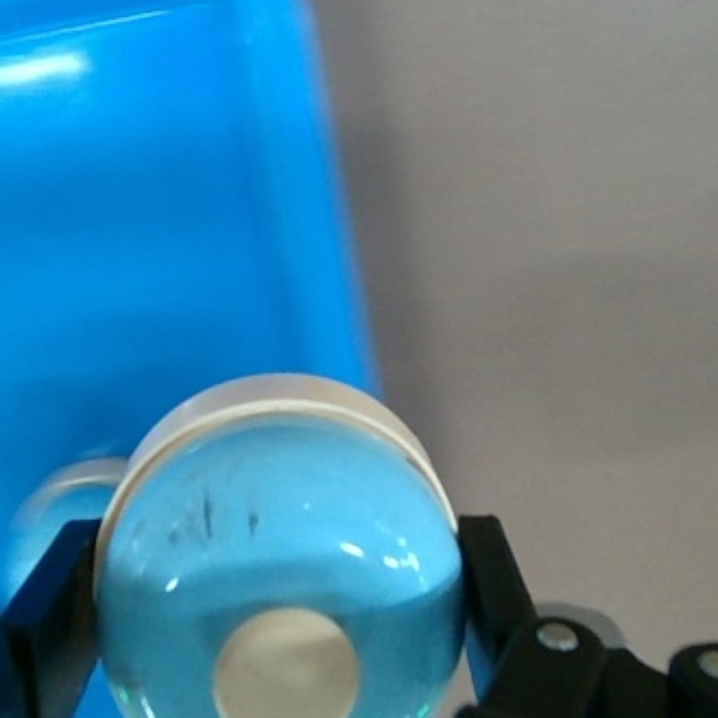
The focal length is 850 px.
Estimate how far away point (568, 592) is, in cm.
28.9
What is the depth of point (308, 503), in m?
0.124
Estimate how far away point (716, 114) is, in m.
0.247
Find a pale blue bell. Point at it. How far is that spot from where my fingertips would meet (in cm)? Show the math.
Where the fingertips would meet: pixel (281, 551), depth ≈ 16.4 cm
Pale blue bell: pixel (280, 579), depth ≈ 11.9 cm
Ahead = object depth - fingertip depth = 11.9 - 16.4 = -4.5 cm
Right of the fingertips ≈ 0.3 cm
Down from the fingertips ≈ -1.2 cm
Straight-line distance = √(ahead² + right² + down²) = √((-4.5)² + 0.3² + (-1.2)²) = 4.7 cm
